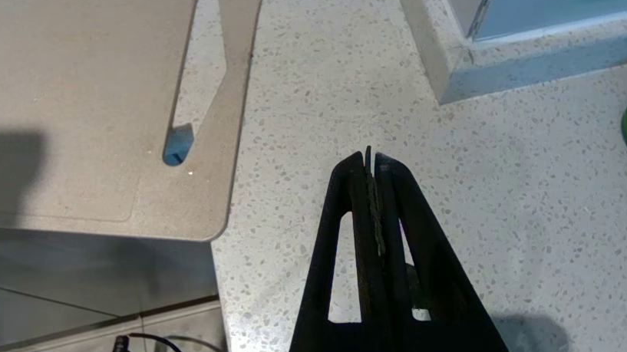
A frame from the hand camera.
In this image, the depth of the surface at [473, 184] is roughly 30.6 centimeters.
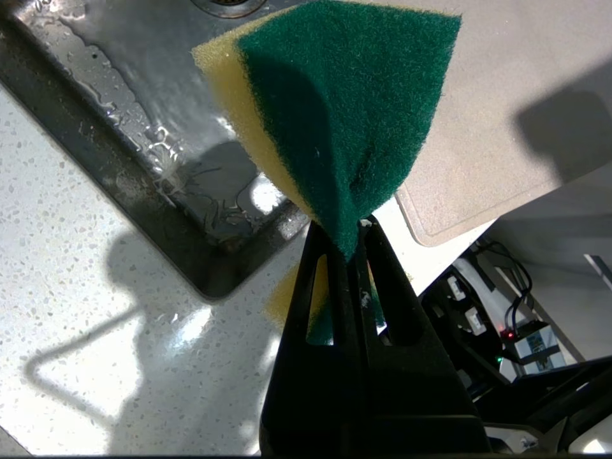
In this image, the depth of the surface at [300, 158] is roughly 8.4 centimeters.
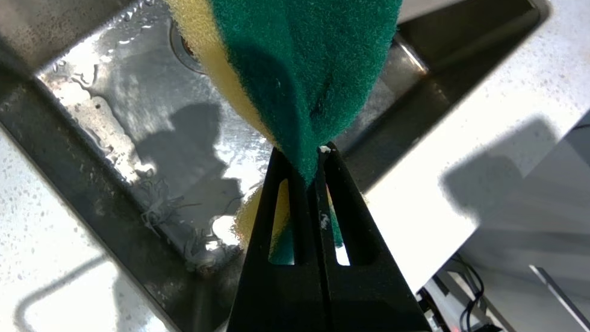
In this image, the depth of the surface at [27, 285] is roughly 30.4 centimeters.
